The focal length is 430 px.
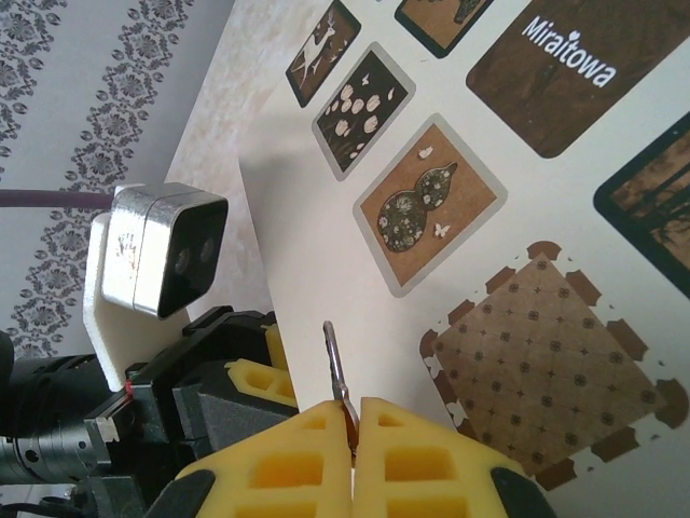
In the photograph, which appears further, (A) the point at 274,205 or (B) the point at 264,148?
(B) the point at 264,148

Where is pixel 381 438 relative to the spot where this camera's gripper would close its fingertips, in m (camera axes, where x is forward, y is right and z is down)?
(-0.020, 0.006, -0.005)

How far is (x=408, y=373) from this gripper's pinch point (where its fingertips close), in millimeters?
20

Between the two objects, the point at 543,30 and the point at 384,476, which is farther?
the point at 543,30

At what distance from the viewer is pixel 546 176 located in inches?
3.51

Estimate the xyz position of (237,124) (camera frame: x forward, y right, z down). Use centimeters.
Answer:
(44.8, -11.4, -14.7)

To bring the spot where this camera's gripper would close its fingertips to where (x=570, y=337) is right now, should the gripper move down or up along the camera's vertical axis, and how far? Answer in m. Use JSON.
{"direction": "up", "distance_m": 0.022}

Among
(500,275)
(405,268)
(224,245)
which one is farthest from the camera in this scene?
(224,245)

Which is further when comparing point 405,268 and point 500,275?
point 405,268

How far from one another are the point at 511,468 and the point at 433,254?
0.05 metres

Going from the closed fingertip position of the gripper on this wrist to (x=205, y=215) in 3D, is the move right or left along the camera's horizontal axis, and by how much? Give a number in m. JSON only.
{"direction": "left", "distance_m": 0.051}

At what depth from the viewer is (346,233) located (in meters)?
0.13

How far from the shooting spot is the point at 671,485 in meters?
0.06

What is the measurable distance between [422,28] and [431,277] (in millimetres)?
82

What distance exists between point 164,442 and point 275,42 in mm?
410

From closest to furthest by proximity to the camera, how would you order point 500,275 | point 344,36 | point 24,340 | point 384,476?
point 384,476 → point 500,275 → point 344,36 → point 24,340

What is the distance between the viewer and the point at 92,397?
16.9cm

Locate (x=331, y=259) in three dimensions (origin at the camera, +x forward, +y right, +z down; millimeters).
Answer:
(135, -4, -1)

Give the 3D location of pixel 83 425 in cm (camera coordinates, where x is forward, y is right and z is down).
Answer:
(16.5, -10.3, 6.4)

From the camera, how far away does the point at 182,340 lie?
17.8cm

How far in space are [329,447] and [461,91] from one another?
94mm

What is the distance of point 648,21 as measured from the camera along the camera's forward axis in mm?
82

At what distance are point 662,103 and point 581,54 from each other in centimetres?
2.2

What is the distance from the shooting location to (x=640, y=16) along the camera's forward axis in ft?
0.28

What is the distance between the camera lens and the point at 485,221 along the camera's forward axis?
98 millimetres

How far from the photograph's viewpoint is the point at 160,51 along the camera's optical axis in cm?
60.8
